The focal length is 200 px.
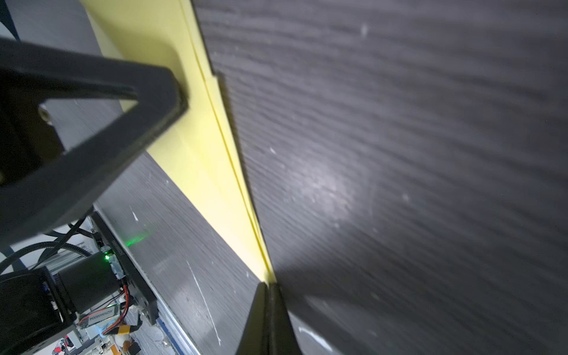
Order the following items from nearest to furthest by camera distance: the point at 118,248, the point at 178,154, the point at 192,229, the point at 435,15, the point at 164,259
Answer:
the point at 435,15 < the point at 178,154 < the point at 192,229 < the point at 164,259 < the point at 118,248

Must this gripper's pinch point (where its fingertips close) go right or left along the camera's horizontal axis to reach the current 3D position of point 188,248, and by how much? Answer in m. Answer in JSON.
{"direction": "left", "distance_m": 0.060}

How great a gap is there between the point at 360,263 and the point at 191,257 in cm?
12.3

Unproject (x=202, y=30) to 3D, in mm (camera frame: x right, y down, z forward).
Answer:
(-25, -50, 71)

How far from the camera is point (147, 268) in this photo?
0.244m

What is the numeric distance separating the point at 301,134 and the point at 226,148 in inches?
1.45

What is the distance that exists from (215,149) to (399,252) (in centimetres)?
7.6

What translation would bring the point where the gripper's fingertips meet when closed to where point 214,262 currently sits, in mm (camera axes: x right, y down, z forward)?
(-35, -1, 31)

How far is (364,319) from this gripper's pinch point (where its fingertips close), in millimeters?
42

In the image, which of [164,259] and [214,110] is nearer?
[214,110]

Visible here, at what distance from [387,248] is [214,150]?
7.4cm

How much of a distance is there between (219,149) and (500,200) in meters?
0.085

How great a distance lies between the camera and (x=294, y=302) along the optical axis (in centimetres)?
8.9

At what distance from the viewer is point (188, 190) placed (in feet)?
0.382

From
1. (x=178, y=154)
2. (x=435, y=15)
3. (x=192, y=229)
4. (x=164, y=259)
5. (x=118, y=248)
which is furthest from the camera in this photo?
(x=118, y=248)

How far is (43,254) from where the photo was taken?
0.270 meters

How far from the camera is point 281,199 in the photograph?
0.245 ft

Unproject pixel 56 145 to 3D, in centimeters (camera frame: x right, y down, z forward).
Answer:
(-9.8, -1.4, 8.9)

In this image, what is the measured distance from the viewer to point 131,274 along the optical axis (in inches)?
10.62

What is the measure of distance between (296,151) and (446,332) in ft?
0.203

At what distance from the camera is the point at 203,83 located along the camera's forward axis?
0.078m

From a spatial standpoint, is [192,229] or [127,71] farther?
[192,229]

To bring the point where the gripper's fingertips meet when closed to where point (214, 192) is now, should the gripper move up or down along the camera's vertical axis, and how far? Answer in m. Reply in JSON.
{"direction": "up", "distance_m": 0.044}

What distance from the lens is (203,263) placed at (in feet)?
0.446

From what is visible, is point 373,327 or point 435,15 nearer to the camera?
point 435,15

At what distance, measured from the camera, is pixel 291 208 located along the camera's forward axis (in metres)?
0.073

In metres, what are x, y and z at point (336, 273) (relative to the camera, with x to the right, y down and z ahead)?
(0.022, 0.031, 0.070)
